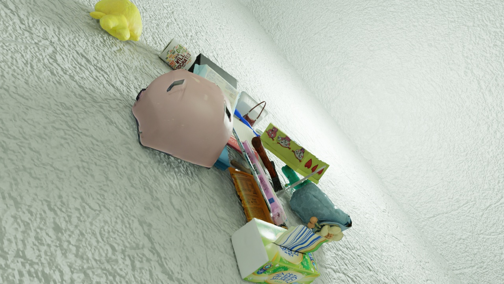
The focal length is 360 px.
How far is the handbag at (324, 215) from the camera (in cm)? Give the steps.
Endpoints: (294, 190), (342, 235)
Physical size ≈ 19.7 cm
Size in pixels = sqrt((342 - 294)^2 + (235 - 190)^2) = 66 px
Depth = focal length * physical size / size in pixels = 360 * 19.7 / 66 = 107.5 cm
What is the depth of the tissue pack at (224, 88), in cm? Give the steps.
Endpoints: (195, 64), (235, 107)
Physical size ≈ 18.3 cm
Size in pixels = sqrt((235 - 195)^2 + (107 - 64)^2) = 59 px
Depth = focal length * physical size / size in pixels = 360 * 18.3 / 59 = 111.7 cm
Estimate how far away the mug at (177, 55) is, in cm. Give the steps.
Endpoints: (165, 47), (190, 66)
Physical size ≈ 10.1 cm
Size in pixels = sqrt((190 - 165)^2 + (66 - 47)^2) = 31 px
Depth = focal length * physical size / size in pixels = 360 * 10.1 / 31 = 117.3 cm
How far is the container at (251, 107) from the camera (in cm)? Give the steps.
Endpoints: (240, 93), (263, 119)
Physical size ≈ 12.5 cm
Size in pixels = sqrt((263 - 240)^2 + (119 - 93)^2) = 35 px
Depth = focal length * physical size / size in pixels = 360 * 12.5 / 35 = 128.6 cm
